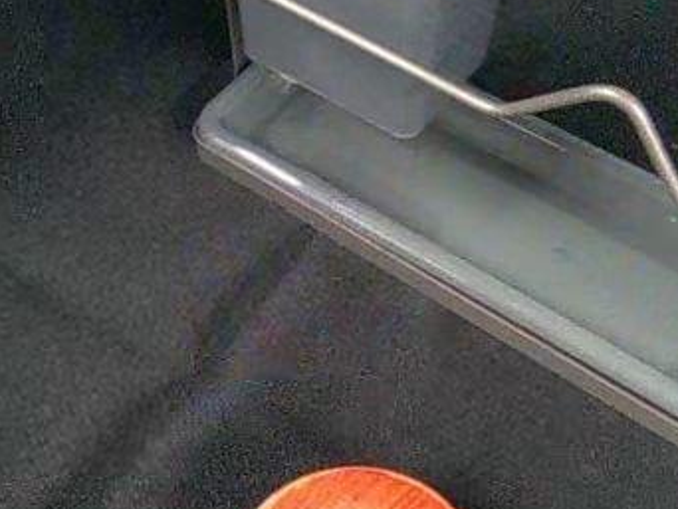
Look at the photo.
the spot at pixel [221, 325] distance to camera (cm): 23
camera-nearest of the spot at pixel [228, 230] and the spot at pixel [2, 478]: spot at pixel [2, 478]
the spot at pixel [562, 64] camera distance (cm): 29
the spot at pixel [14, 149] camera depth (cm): 26
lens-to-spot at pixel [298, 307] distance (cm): 24
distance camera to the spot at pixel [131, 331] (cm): 23
